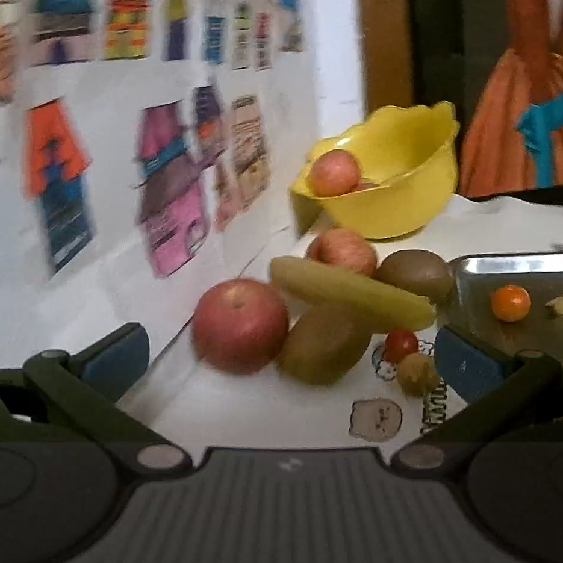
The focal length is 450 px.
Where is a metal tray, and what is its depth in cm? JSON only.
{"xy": [557, 273], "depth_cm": 39.7}
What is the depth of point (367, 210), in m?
0.487
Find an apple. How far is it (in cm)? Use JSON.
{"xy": [239, 324], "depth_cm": 28.3}
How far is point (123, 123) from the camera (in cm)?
23.7
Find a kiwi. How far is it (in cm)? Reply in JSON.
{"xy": [329, 338], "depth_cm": 27.9}
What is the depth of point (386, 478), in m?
0.054
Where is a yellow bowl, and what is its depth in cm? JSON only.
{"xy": [403, 150], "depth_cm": 60.2}
